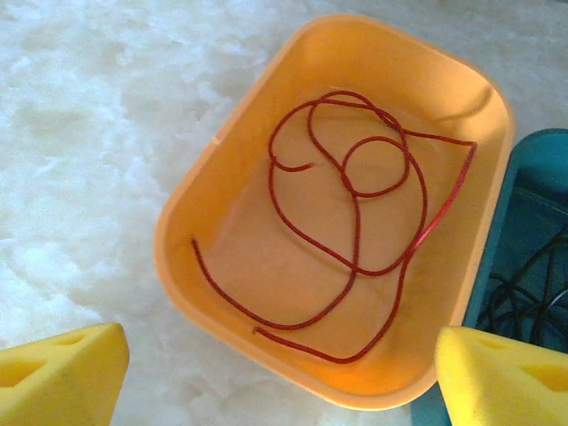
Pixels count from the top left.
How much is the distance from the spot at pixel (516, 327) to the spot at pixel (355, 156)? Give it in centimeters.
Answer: 16.7 centimeters
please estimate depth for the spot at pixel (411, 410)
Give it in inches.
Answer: 8.3 inches
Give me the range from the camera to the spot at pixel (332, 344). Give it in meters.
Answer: 0.225 meters
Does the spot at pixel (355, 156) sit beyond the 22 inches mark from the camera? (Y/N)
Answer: N
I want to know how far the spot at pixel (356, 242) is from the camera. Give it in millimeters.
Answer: 253 millimeters
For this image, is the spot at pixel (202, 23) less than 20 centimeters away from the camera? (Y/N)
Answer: N
